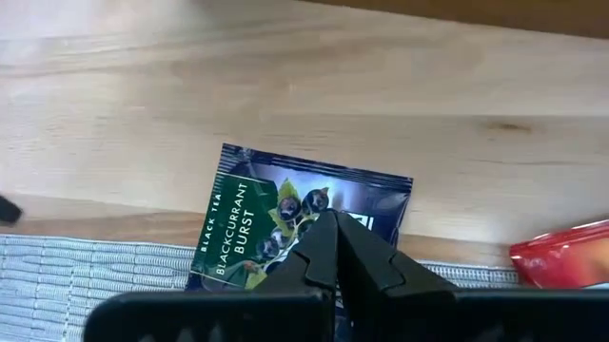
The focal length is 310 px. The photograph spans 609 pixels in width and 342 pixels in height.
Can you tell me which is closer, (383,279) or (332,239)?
(383,279)

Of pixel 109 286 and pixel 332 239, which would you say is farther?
pixel 109 286

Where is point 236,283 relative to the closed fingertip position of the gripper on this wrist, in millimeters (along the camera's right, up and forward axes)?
(-37, -23, 4)

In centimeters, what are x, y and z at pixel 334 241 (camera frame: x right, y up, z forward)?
(0.7, -1.9, 8.0)

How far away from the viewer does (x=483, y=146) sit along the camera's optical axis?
0.313 ft

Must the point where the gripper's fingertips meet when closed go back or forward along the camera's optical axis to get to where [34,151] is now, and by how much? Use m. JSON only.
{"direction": "forward", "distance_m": 0.031}

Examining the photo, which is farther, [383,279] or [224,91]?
[224,91]

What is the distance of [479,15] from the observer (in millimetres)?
101

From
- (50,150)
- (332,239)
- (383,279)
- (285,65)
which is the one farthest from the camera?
(50,150)

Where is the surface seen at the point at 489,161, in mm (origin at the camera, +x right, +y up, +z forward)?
(56, 3, 95)

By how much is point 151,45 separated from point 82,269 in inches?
3.89

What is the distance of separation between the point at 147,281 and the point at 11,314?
2.68 inches

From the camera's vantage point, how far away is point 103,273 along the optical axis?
12.5 cm

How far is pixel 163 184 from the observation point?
121 mm

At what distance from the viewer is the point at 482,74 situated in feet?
0.322

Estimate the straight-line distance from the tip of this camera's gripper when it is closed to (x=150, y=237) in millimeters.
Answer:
74

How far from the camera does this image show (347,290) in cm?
8.4

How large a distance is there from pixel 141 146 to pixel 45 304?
3.12 inches

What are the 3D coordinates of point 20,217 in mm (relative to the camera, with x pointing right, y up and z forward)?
(-130, -21, 137)

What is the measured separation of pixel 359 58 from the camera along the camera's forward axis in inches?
4.26

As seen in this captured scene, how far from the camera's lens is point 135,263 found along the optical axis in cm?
12.2

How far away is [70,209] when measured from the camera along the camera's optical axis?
5.16 inches

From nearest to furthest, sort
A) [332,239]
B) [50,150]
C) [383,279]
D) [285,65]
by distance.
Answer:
[383,279] < [332,239] < [285,65] < [50,150]

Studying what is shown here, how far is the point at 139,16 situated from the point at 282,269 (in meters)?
0.131

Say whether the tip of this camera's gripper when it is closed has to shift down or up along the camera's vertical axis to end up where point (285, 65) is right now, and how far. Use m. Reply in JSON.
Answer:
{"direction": "up", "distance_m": 0.058}
